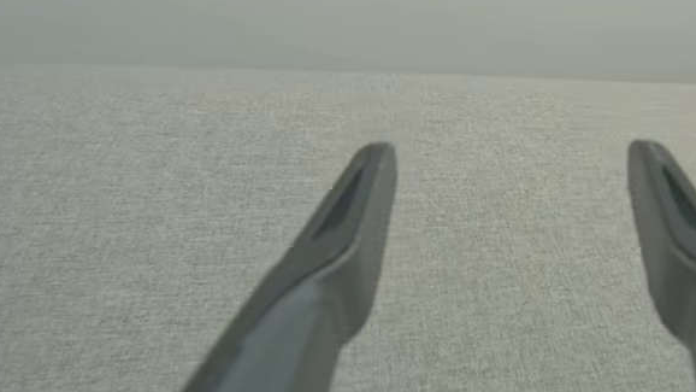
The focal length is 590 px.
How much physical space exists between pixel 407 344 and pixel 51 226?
156mm

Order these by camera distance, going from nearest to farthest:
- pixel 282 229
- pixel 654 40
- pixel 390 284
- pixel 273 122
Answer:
pixel 390 284 → pixel 282 229 → pixel 273 122 → pixel 654 40

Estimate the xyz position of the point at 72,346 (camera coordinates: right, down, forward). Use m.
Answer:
(-0.091, 0.050, 0.230)

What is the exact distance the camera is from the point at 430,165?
1.004ft

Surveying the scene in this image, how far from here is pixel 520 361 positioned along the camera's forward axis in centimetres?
21.8

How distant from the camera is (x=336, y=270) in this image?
0.08 meters

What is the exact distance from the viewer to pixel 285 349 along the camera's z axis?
0.07m

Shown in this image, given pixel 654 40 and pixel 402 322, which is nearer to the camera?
pixel 402 322

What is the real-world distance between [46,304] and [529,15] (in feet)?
1.73

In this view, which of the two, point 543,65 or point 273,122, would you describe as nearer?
point 273,122

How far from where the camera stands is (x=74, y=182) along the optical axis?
296 mm

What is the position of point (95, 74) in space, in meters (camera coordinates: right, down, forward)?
(-0.153, -0.077, 0.396)

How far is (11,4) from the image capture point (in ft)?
2.04

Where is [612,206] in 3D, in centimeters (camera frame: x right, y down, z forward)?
(13.2, 0.7, 28.1)

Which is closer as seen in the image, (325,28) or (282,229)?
(282,229)

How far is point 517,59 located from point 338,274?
61.5cm

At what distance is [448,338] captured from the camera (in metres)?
0.23

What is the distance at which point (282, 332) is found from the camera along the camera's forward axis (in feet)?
0.24

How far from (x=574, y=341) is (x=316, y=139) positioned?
0.559 feet

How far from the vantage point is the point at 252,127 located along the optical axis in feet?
1.10

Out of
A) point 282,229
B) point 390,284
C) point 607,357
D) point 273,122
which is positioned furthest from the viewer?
point 273,122

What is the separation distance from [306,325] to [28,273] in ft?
0.70

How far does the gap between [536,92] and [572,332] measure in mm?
212
